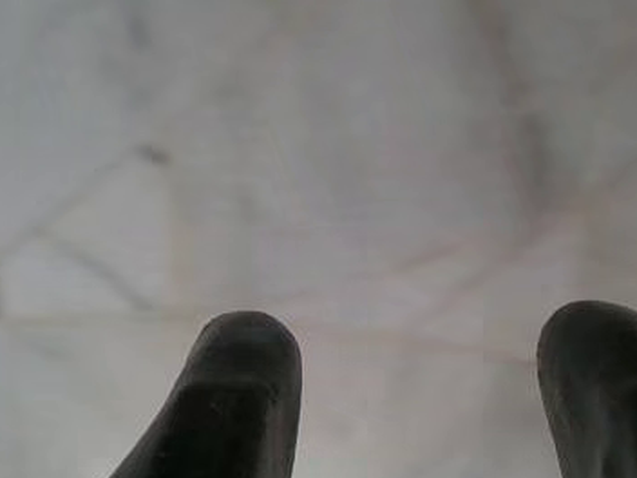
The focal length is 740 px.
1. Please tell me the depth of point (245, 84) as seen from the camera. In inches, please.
about 31.3 inches
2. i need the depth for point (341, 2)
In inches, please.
about 31.1 inches
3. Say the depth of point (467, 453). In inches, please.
about 24.2 inches
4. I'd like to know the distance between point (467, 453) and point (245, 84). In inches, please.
about 17.3 inches
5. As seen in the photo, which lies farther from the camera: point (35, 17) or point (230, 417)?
point (35, 17)
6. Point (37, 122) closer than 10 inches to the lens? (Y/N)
N
